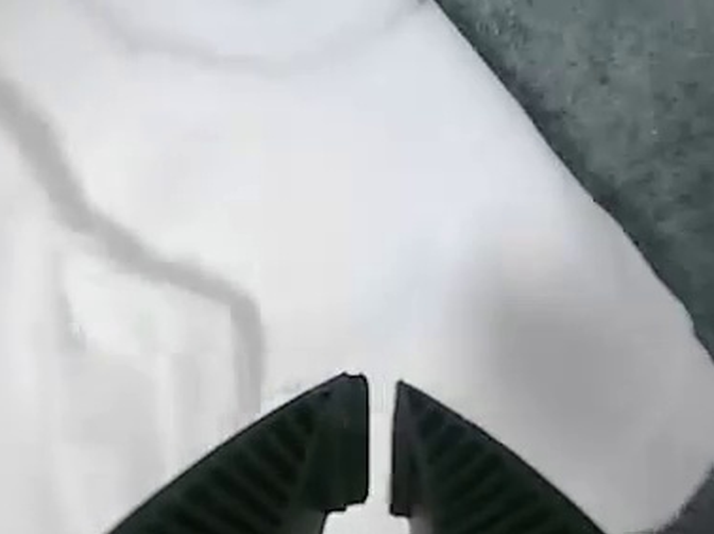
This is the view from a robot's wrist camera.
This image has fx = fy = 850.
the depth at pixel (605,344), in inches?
9in
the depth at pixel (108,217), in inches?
8in
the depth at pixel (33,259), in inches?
8in
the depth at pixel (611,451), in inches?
9in
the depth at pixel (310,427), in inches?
5in
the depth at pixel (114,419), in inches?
8in
